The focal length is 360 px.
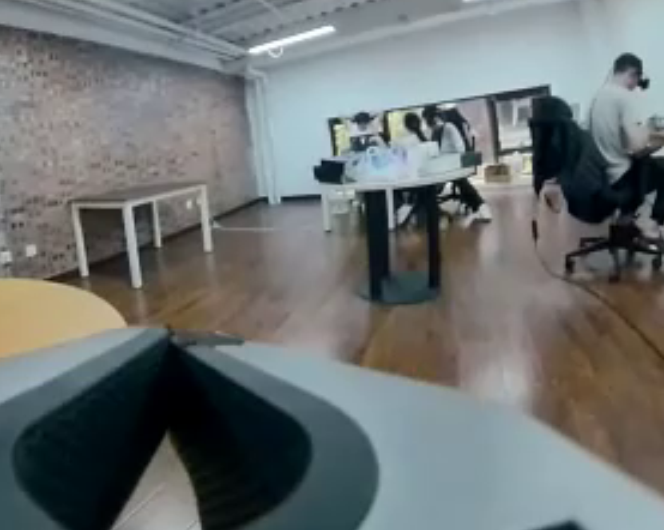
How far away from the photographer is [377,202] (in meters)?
2.29

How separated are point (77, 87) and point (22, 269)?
177.0cm

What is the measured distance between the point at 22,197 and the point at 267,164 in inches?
159.15

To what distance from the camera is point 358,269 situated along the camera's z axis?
2.93 meters

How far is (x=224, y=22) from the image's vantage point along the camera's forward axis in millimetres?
3693

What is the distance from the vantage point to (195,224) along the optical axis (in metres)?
4.44

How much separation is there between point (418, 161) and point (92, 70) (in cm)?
300.9

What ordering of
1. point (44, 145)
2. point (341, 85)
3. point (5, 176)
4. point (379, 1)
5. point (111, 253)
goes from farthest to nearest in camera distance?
1. point (341, 85)
2. point (379, 1)
3. point (111, 253)
4. point (44, 145)
5. point (5, 176)

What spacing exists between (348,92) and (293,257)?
3.04 meters

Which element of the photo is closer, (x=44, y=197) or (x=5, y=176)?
(x=5, y=176)

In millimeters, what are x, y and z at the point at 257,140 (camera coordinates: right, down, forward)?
(-1119, -1992, 5670)

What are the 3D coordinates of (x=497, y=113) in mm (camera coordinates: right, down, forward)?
(2477, -1953, 5191)

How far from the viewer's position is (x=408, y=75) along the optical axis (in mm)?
4886

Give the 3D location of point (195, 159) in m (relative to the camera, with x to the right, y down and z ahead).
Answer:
(-1.711, -1.334, 4.380)

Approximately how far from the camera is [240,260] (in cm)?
324.6

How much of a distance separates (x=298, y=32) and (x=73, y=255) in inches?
159.59

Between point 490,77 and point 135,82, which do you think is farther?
point 490,77

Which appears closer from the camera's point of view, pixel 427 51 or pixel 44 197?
pixel 44 197

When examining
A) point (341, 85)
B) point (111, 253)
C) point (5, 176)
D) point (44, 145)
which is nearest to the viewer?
point (5, 176)

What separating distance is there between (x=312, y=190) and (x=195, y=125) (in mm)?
2149

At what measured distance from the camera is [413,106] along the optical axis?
5.07m

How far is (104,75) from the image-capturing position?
2741 mm

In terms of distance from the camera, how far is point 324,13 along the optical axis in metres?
4.42
